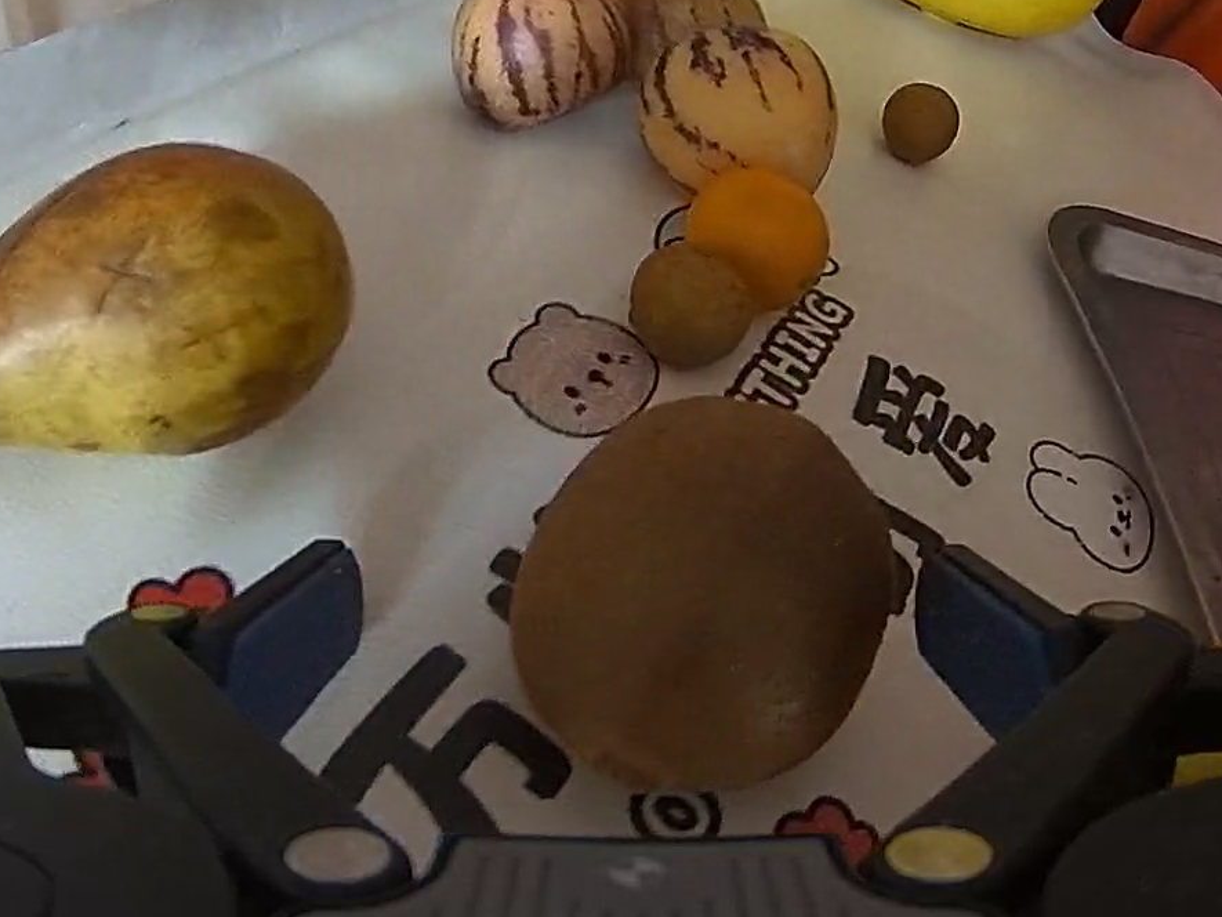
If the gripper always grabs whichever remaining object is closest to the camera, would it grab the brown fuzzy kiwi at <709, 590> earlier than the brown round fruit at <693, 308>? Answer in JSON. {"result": "yes"}
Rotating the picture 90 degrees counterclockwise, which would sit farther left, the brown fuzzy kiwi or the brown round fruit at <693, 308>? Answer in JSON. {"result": "the brown round fruit"}
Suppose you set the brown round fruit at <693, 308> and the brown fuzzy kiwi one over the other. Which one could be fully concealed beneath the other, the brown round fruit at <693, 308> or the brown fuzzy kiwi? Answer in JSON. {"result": "the brown round fruit"}
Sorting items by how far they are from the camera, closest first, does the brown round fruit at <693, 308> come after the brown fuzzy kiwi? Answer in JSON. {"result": "yes"}
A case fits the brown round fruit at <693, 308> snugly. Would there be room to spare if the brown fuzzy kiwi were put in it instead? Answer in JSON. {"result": "no"}
